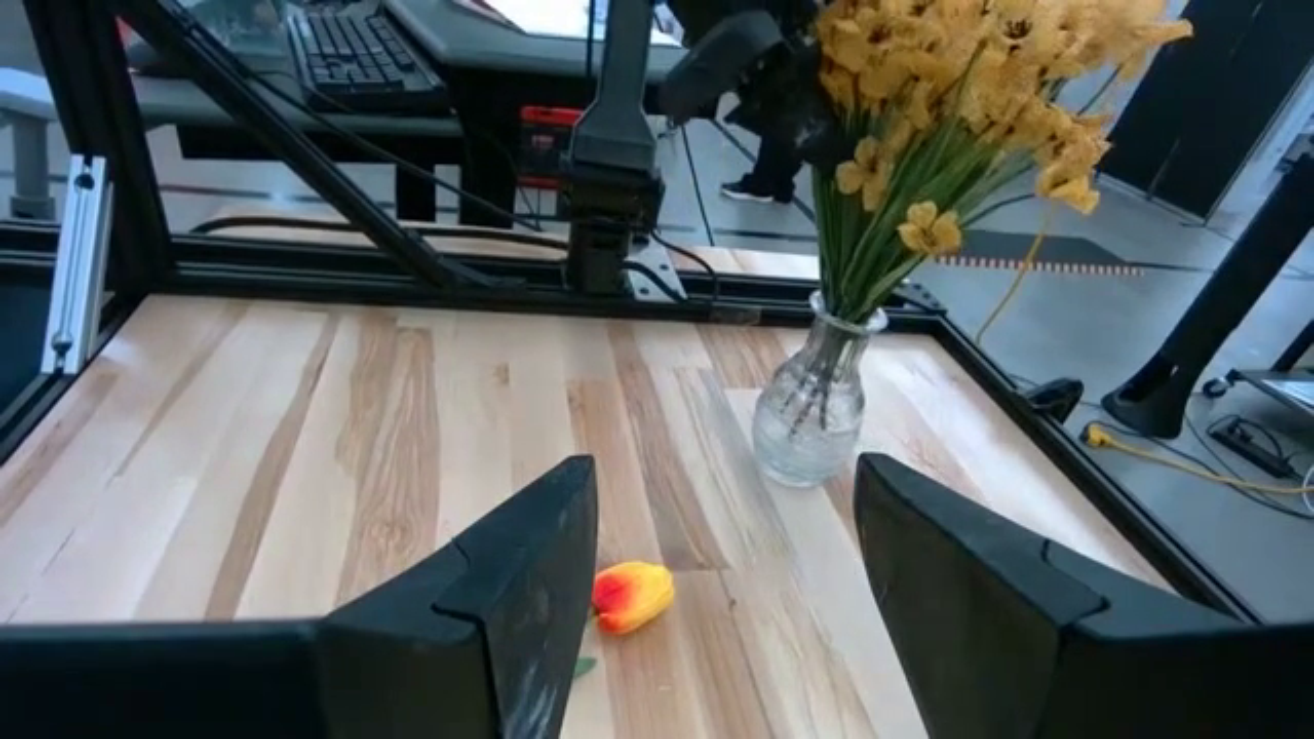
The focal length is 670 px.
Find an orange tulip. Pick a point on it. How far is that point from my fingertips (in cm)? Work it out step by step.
Where the fingertips would meet: pixel (732, 483), depth: about 10.9 cm
Orange tulip: pixel (631, 596), depth: about 34.7 cm
Ahead = object depth - fingertip depth = 34.7 - 10.9 = 23.8 cm
Right of the fingertips: about -3.0 cm
Down from the fingertips: about 10.0 cm
Distance = sqrt(ahead^2 + right^2 + down^2) = sqrt(23.8^2 + (-3.0)^2 + 10.0^2) = 26.0 cm
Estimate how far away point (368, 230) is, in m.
0.553
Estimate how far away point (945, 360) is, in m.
0.687
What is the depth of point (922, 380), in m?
0.642
